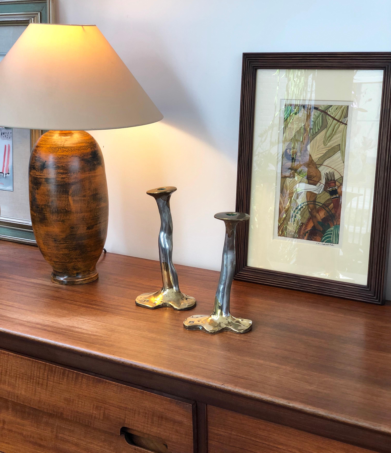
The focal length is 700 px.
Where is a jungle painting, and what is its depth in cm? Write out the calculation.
Position in the image: (312, 171)
Endpoints: (308, 239), (315, 102)
Apparent span = √((315 - 308)² + (239 - 102)²) = 137 px
Physical span ≈ 27.3 cm
Distance from the camera = focal length · physical span / apparent span = 700 · 27.3 / 137 = 139.5 cm
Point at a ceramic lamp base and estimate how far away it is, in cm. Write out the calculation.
Position in the image: (68, 204)
Endpoints: (64, 130), (75, 284)
Apparent span = √((75 - 64)² + (284 - 130)²) = 154 px
Physical span ≈ 30.7 cm
Distance from the camera = focal length · physical span / apparent span = 700 · 30.7 / 154 = 139.5 cm
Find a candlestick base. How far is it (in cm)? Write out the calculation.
Position in the image: (218, 323)
Endpoints: (183, 321), (251, 325)
Apparent span = √((251 - 183)² + (325 - 321)²) = 68 px
Physical span ≈ 12.3 cm
Distance from the camera = focal length · physical span / apparent span = 700 · 12.3 / 68 = 126.6 cm
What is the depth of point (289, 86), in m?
1.376
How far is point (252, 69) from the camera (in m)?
1.395
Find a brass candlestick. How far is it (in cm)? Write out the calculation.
Position in the image: (166, 260)
Endpoints: (163, 187), (167, 306)
Apparent span = √((167 - 163)² + (306 - 187)²) = 119 px
Physical span ≈ 22.9 cm
Distance from the camera = focal length · physical span / apparent span = 700 · 22.9 / 119 = 134.7 cm
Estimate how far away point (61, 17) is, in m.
1.608
